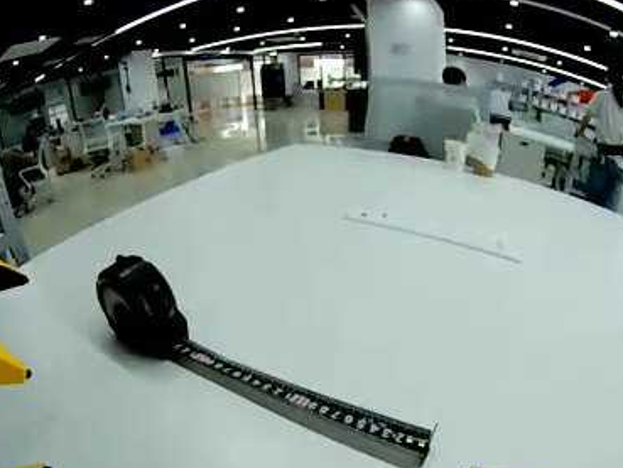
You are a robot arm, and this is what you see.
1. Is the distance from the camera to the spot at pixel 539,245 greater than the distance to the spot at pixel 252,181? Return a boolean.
false
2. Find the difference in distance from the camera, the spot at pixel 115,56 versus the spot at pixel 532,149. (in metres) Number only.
1.55
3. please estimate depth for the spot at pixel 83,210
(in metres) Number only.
2.77
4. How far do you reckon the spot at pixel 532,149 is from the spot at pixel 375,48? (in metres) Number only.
2.63
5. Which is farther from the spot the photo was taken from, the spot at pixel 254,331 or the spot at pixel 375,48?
spot at pixel 375,48
